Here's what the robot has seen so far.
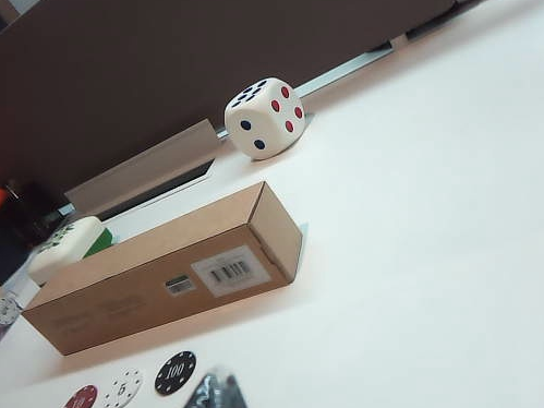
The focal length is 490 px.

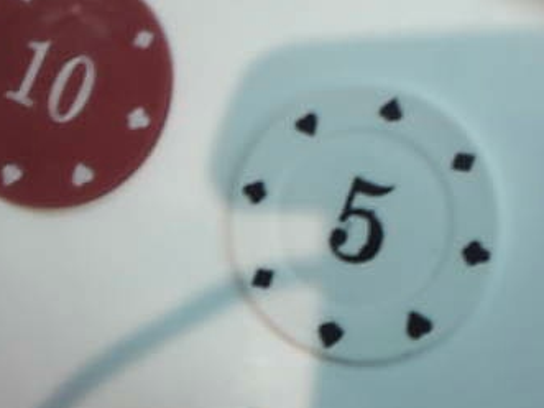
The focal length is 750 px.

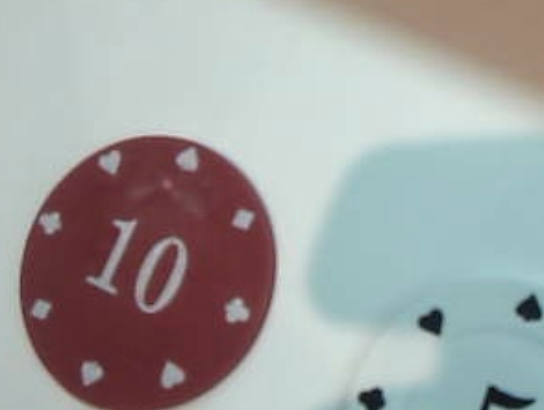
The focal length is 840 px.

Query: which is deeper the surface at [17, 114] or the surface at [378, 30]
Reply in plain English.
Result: The surface at [17, 114] is the more distant one.
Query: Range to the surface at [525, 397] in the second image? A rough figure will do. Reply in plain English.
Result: I'd estimate 10 cm.
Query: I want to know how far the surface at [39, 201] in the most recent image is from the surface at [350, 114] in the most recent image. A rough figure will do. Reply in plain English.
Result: Roughly 5 cm in a straight line.
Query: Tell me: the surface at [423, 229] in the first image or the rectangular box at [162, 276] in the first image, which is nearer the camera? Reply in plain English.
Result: The surface at [423, 229] in the first image.
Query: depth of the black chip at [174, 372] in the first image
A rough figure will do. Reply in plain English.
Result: About 40 cm from the camera.
